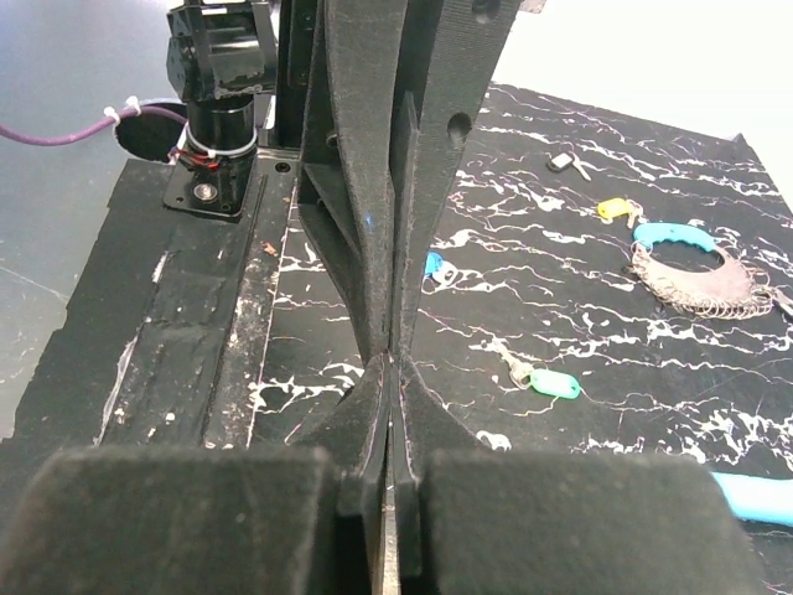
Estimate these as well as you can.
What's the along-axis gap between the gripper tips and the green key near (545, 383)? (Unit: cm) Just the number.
14.2
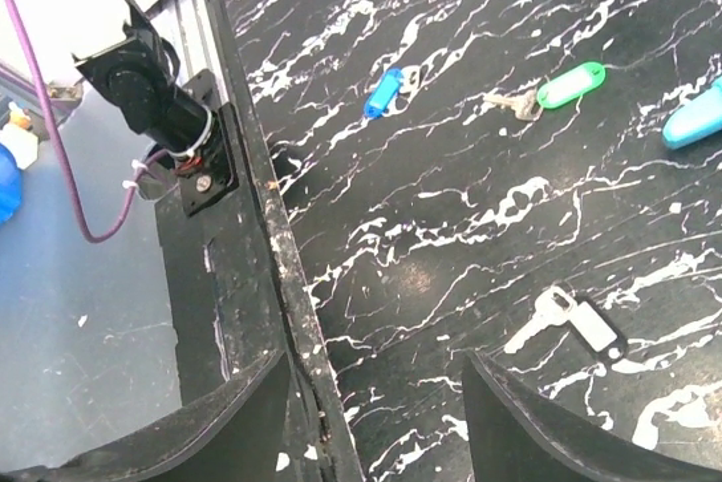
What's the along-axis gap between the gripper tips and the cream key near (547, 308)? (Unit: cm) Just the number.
12.7
